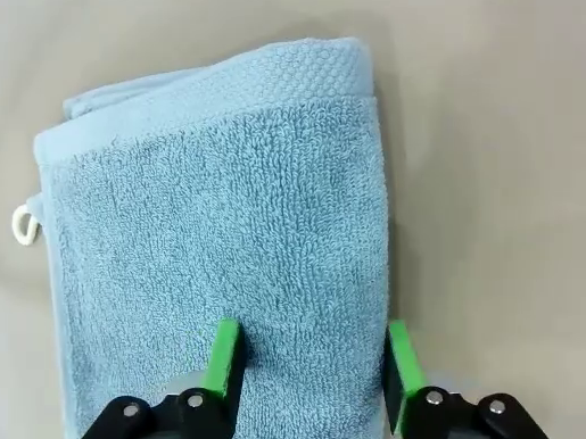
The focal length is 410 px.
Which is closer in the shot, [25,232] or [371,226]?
[371,226]

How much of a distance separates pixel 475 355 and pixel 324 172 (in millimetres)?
98

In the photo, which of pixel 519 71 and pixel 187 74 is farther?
pixel 187 74

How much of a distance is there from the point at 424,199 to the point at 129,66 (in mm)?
145

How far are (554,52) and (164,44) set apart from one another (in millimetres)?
160

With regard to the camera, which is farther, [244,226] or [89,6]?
[89,6]

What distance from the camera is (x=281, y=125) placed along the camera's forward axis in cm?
12.7

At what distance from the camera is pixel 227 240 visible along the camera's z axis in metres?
0.145

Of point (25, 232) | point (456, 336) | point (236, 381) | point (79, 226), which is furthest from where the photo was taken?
point (25, 232)

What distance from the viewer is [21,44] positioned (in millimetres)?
199

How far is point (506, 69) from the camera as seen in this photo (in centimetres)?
12.8

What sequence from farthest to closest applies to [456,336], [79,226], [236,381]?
[79,226]
[456,336]
[236,381]

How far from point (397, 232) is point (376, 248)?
0.024 metres

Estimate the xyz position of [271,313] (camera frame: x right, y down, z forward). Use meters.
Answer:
(-0.008, 0.033, 0.142)

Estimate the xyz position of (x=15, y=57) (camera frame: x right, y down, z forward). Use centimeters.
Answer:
(-17.3, -10.2, 20.2)

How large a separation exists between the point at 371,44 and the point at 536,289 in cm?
11.2

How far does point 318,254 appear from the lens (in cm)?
13.3

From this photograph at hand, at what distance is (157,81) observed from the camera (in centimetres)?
16.0

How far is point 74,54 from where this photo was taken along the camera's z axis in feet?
0.610

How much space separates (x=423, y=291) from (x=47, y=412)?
30.1 cm

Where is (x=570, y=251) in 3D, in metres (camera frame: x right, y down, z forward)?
(0.105, 0.011, 0.132)

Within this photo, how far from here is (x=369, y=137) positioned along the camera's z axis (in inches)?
5.04

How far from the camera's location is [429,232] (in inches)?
5.86
